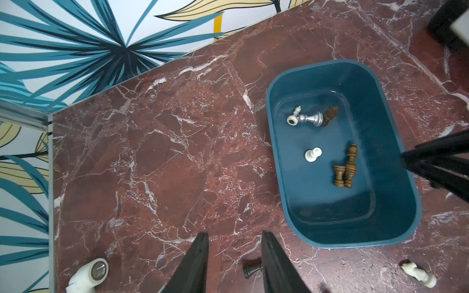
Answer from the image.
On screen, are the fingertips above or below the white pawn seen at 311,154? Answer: Below
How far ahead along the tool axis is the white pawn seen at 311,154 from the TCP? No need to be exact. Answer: Around 18 centimetres
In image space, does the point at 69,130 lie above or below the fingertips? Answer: Above
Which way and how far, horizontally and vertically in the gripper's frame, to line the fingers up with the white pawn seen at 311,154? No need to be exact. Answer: 13 centimetres to the right, 5 centimetres down
